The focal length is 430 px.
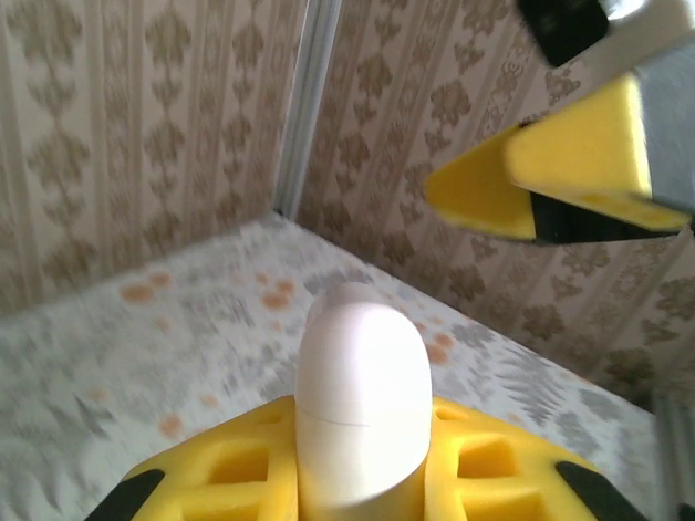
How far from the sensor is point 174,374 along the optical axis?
0.472m

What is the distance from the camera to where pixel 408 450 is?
6.2 centimetres

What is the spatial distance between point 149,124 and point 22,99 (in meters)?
0.150

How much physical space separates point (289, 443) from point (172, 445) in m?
0.395

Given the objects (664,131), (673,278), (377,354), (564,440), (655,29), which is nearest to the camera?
(377,354)

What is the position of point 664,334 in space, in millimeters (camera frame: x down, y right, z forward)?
(109, 468, 627)

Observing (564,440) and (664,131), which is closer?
(664,131)

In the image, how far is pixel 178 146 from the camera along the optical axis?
0.618 meters

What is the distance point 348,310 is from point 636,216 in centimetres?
12.4

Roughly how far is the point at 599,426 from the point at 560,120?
582 millimetres

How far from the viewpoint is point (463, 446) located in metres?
0.068

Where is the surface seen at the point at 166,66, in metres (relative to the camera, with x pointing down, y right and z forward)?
(-0.245, -0.229, 0.543)

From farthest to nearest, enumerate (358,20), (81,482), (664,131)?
1. (358,20)
2. (81,482)
3. (664,131)

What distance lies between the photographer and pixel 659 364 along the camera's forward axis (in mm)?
645

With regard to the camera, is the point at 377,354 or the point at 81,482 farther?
the point at 81,482

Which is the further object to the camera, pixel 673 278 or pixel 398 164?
pixel 398 164

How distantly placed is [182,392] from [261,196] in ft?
1.558

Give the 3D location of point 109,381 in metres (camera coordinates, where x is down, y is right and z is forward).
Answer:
(0.125, -0.247, 0.443)

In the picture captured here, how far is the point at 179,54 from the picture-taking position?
21.68 inches

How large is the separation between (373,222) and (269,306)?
299 mm

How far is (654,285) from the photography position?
613mm

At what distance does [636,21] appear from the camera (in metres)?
0.166

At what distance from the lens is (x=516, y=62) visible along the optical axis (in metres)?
0.610
